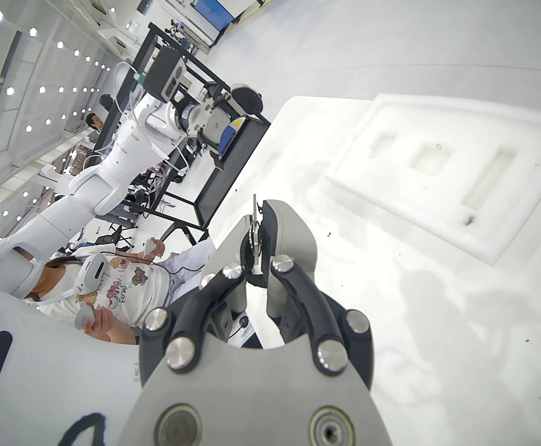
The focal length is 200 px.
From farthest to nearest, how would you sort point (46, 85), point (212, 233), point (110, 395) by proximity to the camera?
point (46, 85)
point (212, 233)
point (110, 395)

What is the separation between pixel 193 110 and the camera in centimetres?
35.9

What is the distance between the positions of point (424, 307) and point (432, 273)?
2.01 inches

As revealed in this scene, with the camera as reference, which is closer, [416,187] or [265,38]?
[416,187]

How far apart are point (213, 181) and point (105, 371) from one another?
4.150 ft

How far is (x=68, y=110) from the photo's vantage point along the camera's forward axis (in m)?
4.867

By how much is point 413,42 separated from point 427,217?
150.3cm

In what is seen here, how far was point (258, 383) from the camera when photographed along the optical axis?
5.3 centimetres

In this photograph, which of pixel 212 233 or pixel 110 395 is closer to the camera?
pixel 110 395

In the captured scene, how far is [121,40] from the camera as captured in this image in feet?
15.768

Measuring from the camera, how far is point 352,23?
1.562 m

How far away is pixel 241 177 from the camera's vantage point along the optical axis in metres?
0.775

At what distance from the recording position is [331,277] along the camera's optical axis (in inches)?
15.61

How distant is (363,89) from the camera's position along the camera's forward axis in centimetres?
126.5

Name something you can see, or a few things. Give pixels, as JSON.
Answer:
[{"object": "thin metal key", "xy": [254, 211]}]

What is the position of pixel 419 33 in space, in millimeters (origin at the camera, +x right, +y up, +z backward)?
(981, 1111, -1066)

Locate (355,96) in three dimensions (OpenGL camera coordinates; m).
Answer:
(0.656, 0.816, -1.301)

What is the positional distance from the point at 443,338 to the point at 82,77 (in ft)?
24.846
